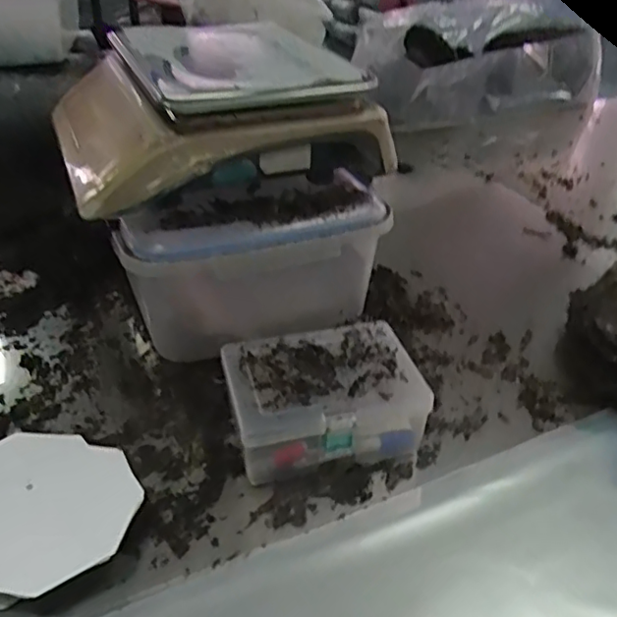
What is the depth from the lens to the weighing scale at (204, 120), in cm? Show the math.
Edge pixels: (54, 131), (376, 78)
Physical size across the line of sight ≈ 38.8 cm
Size in pixels = sqrt((376 - 54)^2 + (131 - 78)^2) = 326 px
Focal length ≈ 620 px
Distance = focal length * physical size / size in pixels = 620 * 38.8 / 326 = 73.8 cm
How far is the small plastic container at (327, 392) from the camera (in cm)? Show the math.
Edge pixels: (234, 417), (429, 385)
Physical size across the line of sight ≈ 19.1 cm
Size in pixels = sqrt((429 - 234)^2 + (417 - 385)^2) = 198 px
Distance = focal length * physical size / size in pixels = 620 * 19.1 / 198 = 59.8 cm
